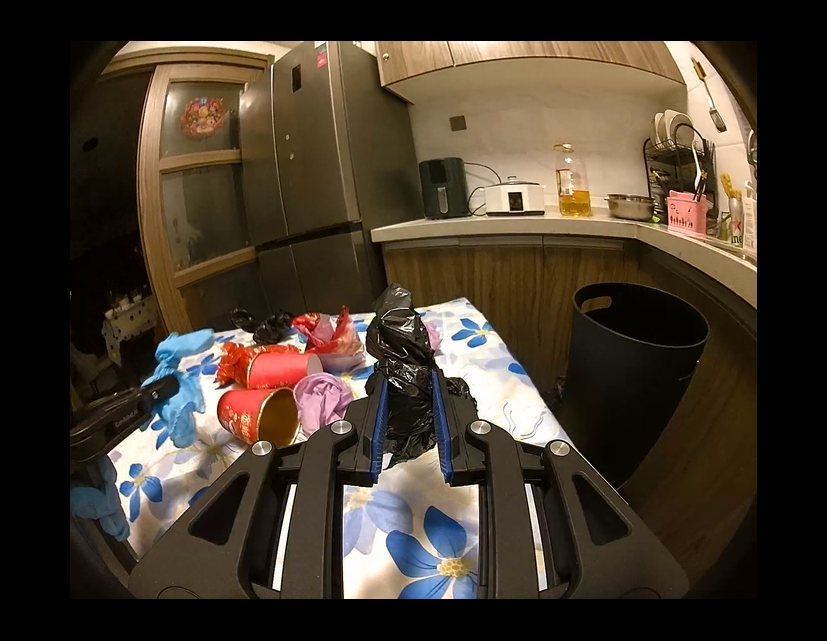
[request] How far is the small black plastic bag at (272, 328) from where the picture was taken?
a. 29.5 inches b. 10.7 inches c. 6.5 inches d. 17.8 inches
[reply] d. 17.8 inches
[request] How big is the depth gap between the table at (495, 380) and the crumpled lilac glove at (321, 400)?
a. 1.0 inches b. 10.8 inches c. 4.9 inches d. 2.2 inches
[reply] d. 2.2 inches
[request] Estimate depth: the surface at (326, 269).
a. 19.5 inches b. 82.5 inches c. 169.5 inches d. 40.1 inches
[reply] d. 40.1 inches
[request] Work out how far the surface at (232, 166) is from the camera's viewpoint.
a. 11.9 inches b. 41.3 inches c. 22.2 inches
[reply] b. 41.3 inches
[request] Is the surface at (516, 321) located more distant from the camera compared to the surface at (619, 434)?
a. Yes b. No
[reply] a. Yes
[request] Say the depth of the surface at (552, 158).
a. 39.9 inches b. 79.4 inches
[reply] a. 39.9 inches
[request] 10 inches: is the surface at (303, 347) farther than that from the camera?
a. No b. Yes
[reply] b. Yes
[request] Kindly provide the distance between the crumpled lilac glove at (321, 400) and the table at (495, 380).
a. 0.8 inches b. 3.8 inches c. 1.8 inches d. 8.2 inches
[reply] d. 8.2 inches
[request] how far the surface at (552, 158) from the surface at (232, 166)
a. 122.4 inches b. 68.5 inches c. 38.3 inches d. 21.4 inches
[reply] b. 68.5 inches
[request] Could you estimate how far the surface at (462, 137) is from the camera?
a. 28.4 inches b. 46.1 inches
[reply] b. 46.1 inches
